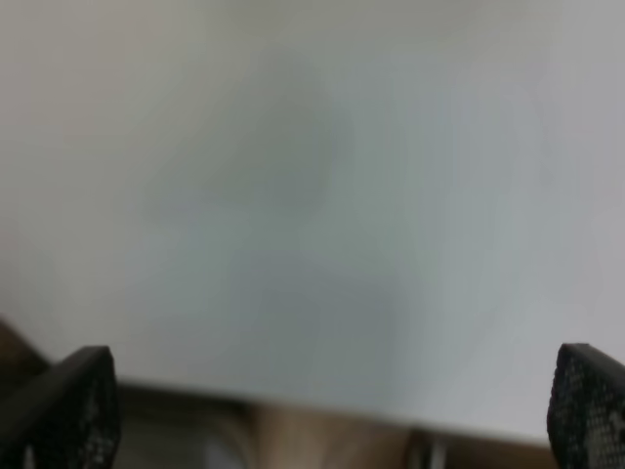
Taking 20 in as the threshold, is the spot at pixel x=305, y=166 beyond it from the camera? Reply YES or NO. NO.
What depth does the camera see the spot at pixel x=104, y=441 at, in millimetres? 115 mm.
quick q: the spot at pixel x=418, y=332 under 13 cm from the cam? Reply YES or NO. NO.
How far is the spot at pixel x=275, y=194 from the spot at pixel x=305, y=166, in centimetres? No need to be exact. 2 cm.
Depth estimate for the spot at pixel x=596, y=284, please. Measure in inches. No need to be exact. 11 in.
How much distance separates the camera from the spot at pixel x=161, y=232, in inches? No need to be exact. 12 in.
